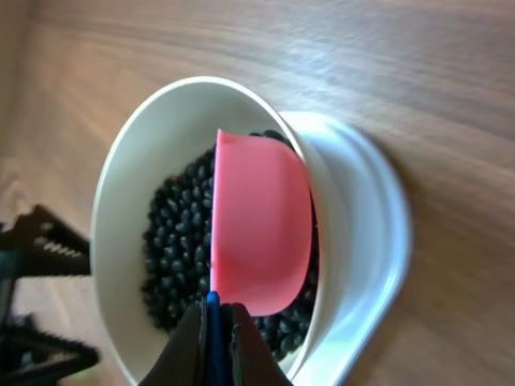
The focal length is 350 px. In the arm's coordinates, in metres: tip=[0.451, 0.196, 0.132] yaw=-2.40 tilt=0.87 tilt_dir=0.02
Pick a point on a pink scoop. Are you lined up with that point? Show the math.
Pink scoop: at (261, 197)
Where the gripper would land if lowered vertically: (365, 278)
Offset right in the image ≈ -0.007 m
Offset up in the image ≈ 0.036 m
Image right, in the arm's axes = (cos(yaw), sin(yaw)) = (cos(-2.40), sin(-2.40)) = (-0.737, -0.675)
Image up, in the arm's axes = (-sin(yaw), cos(yaw)) = (0.675, -0.737)
Move = offset right × image right + offset up × image up = -0.007 × (-0.737, -0.675) + 0.036 × (0.675, -0.737) = (0.029, -0.022) m
Target = tip + move = (0.451, 0.196) + (0.029, -0.022) = (0.480, 0.174) m
Length of the move = √(0.029² + (-0.022)²) = 0.036 m
Lined up (within 0.02 m)? 0.036 ≥ 0.02, so no
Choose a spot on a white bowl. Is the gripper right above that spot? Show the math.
White bowl: at (202, 105)
Where the gripper would land if lowered vertically: (365, 278)
Offset right in the image ≈ -0.072 m
Offset up in the image ≈ 0.096 m
Image right, in the arm's axes = (cos(yaw), sin(yaw)) = (cos(-2.40), sin(-2.40)) = (-0.737, -0.675)
Image up, in the arm's axes = (-sin(yaw), cos(yaw)) = (0.675, -0.737)
Move = offset right × image right + offset up × image up = -0.072 × (-0.737, -0.675) + 0.096 × (0.675, -0.737) = (0.118, -0.022) m
Target = tip + move = (0.451, 0.196) + (0.118, -0.022) = (0.569, 0.174) m
Length of the move = √(0.118² + (-0.022)²) = 0.120 m
Lined up (within 0.02 m)? 0.120 ≥ 0.02, so no
